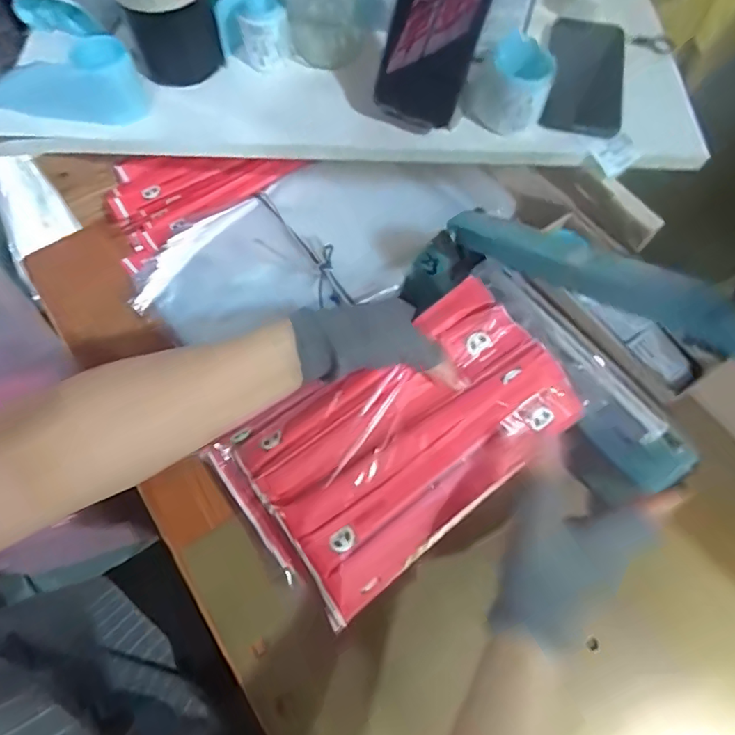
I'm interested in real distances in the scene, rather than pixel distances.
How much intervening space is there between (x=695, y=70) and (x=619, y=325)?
1272 mm

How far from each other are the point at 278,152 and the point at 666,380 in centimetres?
42.4

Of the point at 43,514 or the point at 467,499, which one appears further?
the point at 467,499

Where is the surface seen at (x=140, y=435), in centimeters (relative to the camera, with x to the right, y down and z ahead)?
(-15.2, 4.5, 33.8)

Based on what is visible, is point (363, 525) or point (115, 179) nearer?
point (363, 525)

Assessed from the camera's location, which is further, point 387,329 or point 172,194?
point 172,194

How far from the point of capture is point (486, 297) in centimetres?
39.6

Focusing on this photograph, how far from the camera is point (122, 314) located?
0.529 metres

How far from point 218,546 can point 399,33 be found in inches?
18.71

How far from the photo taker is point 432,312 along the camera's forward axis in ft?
1.303

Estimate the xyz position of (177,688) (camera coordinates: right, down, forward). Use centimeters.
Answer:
(-15.4, 26.1, 41.0)

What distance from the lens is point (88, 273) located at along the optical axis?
1.814ft

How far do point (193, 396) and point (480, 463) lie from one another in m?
0.210

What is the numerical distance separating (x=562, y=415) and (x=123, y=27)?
1.955 feet

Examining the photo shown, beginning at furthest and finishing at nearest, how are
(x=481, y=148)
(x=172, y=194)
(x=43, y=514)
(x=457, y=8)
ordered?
1. (x=172, y=194)
2. (x=481, y=148)
3. (x=457, y=8)
4. (x=43, y=514)

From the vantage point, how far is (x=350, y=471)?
37.5 cm

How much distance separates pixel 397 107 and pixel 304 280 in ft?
0.610

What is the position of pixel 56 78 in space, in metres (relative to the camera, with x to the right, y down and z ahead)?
(-0.286, -0.266, 0.465)

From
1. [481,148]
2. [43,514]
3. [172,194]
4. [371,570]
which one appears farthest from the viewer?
[172,194]

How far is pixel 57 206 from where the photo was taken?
85.0cm

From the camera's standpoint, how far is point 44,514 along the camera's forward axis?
1.033 ft

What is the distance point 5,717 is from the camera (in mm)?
221

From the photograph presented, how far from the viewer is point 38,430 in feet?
1.008
